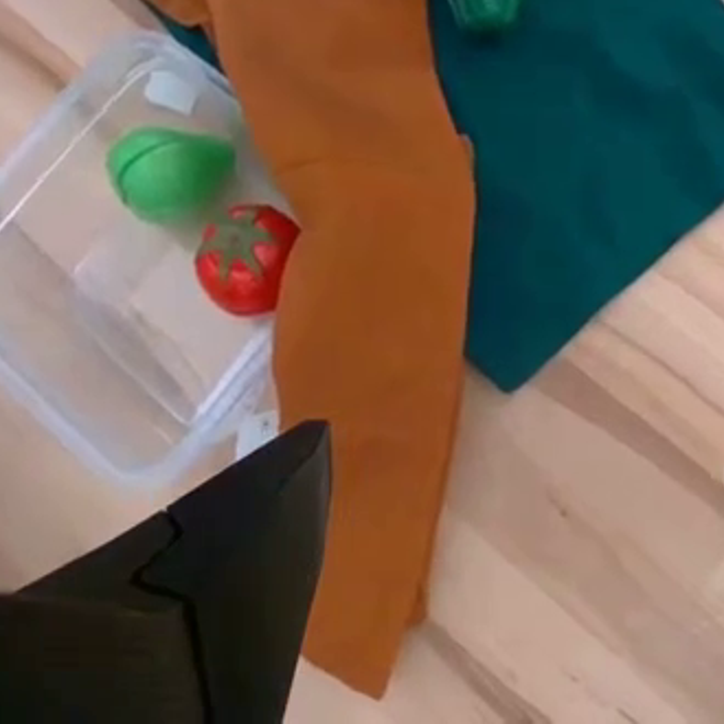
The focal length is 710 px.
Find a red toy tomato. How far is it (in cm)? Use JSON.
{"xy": [249, 240], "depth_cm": 33.1}
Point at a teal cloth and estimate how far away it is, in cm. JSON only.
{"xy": [632, 102], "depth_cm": 37.2}
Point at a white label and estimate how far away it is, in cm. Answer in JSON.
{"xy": [170, 91], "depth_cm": 41.4}
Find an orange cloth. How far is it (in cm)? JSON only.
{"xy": [321, 42], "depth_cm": 36.0}
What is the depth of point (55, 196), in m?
0.41
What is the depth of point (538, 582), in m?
0.34
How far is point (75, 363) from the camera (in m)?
0.39
